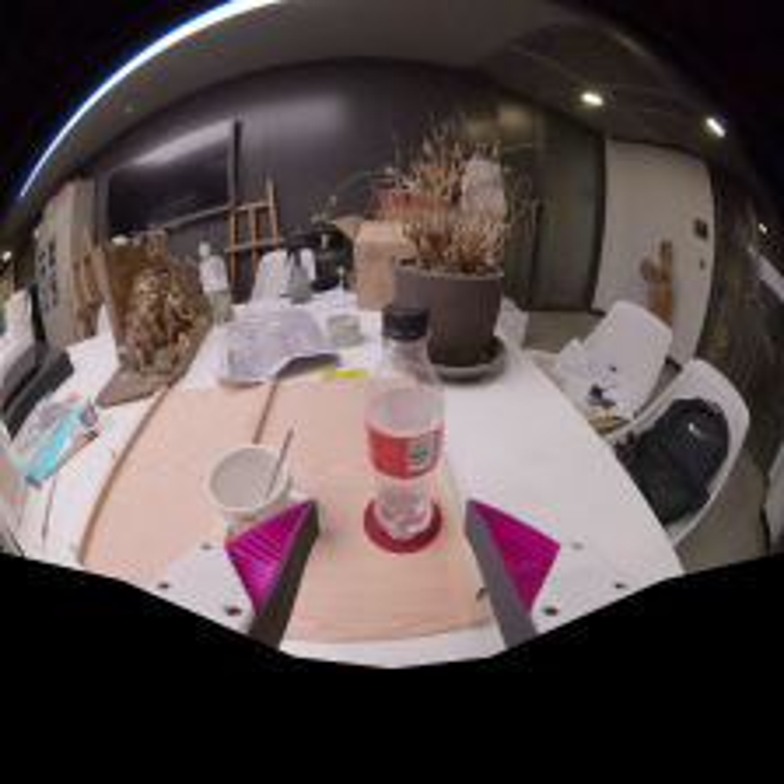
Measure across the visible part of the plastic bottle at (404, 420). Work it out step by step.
Real size: about 5.2 cm
Endpoints: (369, 420), (442, 420)
Size in the image = 442 - 369 = 73 px
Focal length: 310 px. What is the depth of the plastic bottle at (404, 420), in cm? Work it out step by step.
Depth = focal length * real size / size in the image = 310 * 5.2 / 73 = 22.1 cm
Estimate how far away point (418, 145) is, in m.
1.927
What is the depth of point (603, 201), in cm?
245.3
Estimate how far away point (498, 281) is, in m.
0.512
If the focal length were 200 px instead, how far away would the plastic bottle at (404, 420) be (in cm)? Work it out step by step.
Depth = focal length * real size / size in the image = 200 * 5.2 / 73 = 14.2 cm
